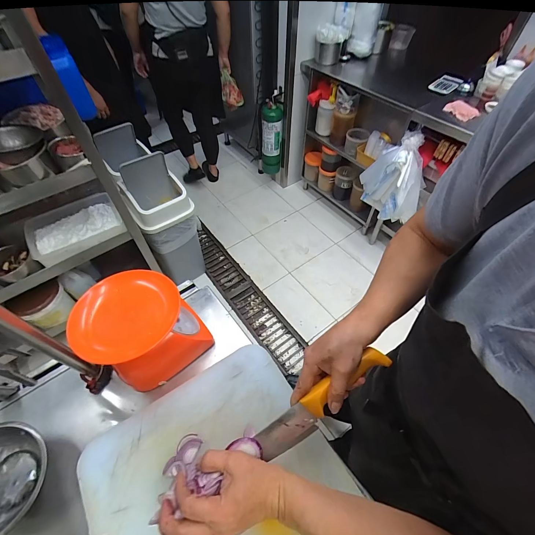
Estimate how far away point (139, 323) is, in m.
0.42
